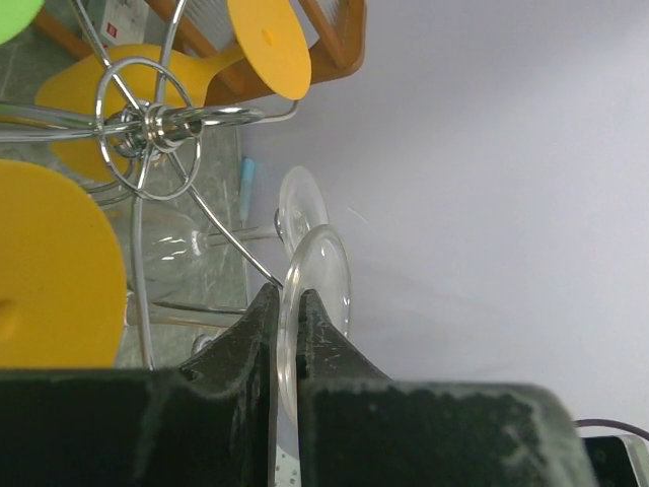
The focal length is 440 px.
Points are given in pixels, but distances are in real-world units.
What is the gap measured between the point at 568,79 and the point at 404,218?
0.986 ft

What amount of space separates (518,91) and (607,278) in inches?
11.47

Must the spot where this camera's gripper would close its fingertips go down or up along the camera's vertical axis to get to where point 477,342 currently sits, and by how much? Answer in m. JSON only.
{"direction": "down", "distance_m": 0.132}

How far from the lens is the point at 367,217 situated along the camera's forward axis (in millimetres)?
738

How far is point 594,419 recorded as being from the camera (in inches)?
23.99

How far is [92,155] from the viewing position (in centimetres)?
28.3

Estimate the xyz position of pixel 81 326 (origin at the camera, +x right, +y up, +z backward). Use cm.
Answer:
(-6.6, -2.3, -11.7)

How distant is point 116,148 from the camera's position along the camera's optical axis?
166mm

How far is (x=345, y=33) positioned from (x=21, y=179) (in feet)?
1.459

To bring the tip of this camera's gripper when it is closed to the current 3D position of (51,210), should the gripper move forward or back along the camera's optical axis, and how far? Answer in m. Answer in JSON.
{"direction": "back", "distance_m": 0.040}

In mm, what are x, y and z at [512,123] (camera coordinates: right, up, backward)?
(276, 176, -648)

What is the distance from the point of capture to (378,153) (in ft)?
2.393

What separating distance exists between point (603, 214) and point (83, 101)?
2.072ft

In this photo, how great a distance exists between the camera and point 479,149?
2.188ft

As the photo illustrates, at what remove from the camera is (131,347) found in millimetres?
538

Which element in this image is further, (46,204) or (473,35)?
(473,35)

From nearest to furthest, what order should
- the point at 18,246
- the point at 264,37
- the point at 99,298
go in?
the point at 18,246 → the point at 99,298 → the point at 264,37

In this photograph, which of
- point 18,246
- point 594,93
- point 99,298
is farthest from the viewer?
point 594,93

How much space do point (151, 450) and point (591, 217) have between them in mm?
694

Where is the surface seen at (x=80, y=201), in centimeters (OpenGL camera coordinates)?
(-6.6, 1.1, -11.6)

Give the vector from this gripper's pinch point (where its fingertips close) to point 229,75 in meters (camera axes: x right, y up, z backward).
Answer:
(-0.099, 0.212, -0.352)

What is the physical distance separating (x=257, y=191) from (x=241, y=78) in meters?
0.321

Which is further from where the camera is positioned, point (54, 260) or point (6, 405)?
point (54, 260)

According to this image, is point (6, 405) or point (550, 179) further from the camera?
point (550, 179)

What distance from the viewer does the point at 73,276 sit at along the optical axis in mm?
114

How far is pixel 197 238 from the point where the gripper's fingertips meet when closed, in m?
0.166

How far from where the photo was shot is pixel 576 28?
61.5 centimetres
